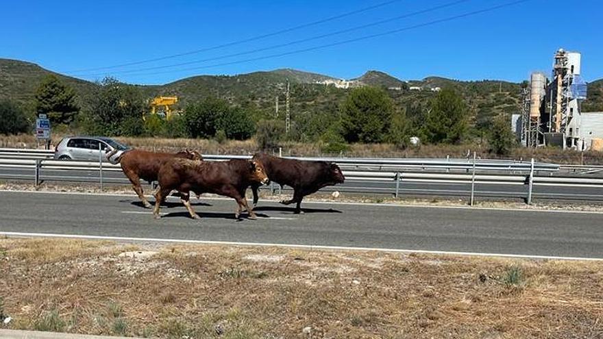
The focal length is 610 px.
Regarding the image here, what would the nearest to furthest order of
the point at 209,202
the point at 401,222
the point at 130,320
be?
the point at 130,320, the point at 401,222, the point at 209,202

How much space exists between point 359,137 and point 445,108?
946cm

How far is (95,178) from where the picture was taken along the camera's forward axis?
20.1 metres

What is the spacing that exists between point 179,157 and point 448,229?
5746 mm

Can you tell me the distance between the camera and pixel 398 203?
17.2 metres

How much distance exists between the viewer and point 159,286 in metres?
6.68

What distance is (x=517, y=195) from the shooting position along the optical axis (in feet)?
58.3

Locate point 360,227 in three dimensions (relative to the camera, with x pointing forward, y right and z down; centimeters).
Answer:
(1240, 120, 118)

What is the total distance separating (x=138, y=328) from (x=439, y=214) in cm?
1078

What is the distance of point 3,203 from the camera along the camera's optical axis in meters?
15.3

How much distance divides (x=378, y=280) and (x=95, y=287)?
3.21 m

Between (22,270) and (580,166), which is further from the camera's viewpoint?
(580,166)

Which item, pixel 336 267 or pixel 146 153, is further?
pixel 146 153

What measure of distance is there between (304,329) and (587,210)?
13.6 metres

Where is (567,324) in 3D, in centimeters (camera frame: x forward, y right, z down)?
(568, 250, 146)

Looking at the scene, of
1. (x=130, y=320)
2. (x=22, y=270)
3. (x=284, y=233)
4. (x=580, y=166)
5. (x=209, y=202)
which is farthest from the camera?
(x=580, y=166)

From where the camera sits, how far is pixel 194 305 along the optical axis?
241 inches

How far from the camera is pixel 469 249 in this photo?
10.1 m

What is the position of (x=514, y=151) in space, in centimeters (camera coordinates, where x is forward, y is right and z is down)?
(4709, 1655, -139)

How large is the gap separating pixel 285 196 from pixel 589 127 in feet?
169

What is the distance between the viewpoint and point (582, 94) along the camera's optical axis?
60.5 m

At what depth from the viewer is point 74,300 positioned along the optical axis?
6.24m

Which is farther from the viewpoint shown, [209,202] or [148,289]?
[209,202]
